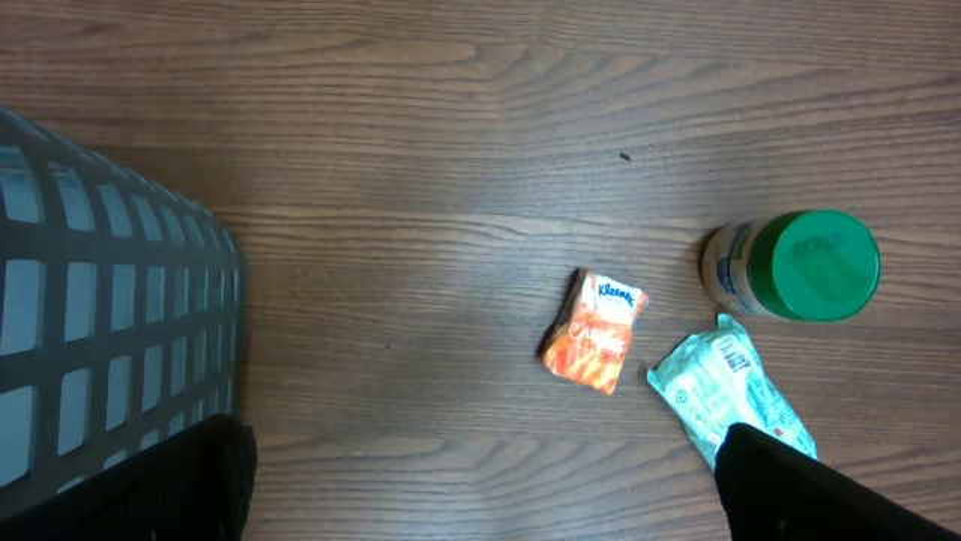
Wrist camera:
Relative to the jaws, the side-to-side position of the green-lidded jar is 0.18 m to the right.
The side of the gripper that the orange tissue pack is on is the right.
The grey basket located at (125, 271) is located 0.17 m from the end effector's fingertips.
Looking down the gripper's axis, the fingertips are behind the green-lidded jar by 0.18 m.
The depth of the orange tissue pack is 0.33 m.
